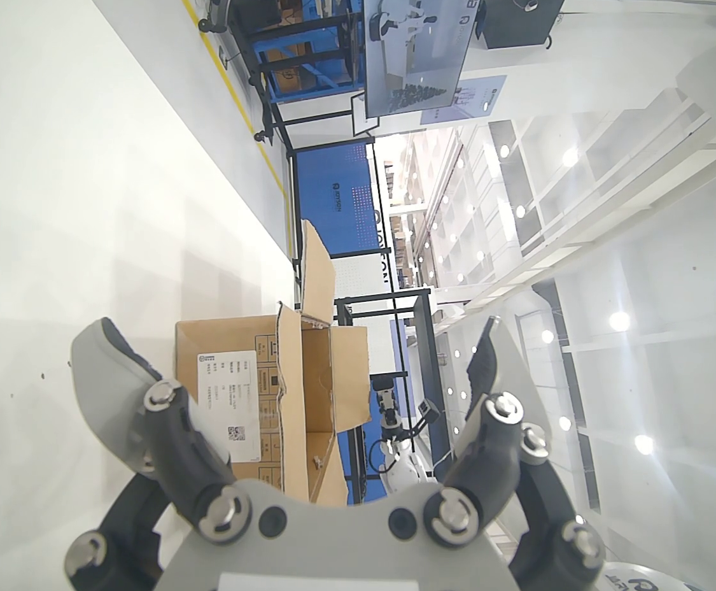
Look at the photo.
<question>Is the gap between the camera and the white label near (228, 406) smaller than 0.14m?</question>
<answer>no</answer>
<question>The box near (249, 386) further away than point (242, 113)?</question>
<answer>no</answer>
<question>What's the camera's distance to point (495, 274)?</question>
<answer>5.44m</answer>
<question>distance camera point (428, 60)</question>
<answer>2.48m</answer>
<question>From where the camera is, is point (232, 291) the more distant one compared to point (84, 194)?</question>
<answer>yes</answer>
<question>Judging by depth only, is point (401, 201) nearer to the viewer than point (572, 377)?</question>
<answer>no</answer>
